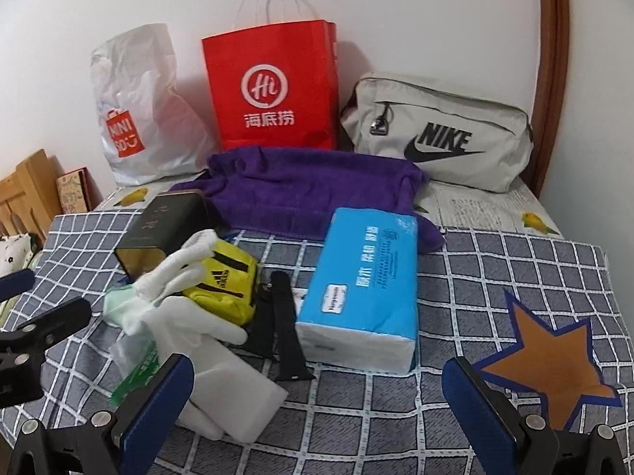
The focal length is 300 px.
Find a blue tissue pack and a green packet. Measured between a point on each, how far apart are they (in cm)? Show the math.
Blue tissue pack: pixel (357, 319), depth: about 20.6 cm
Green packet: pixel (145, 371), depth: about 22.4 cm
Gap in the image plane: about 19.4 cm
Depth gap = 22.4 - 20.6 = 1.8 cm
Distance = sqrt(gap in the image plane^2 + depth gap^2) = sqrt(19.4^2 + 1.8^2) = 19.5 cm
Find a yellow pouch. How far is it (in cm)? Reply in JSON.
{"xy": [224, 293], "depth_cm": 26.0}
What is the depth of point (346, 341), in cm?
21.1
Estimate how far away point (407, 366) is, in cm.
22.0
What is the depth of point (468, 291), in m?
0.288
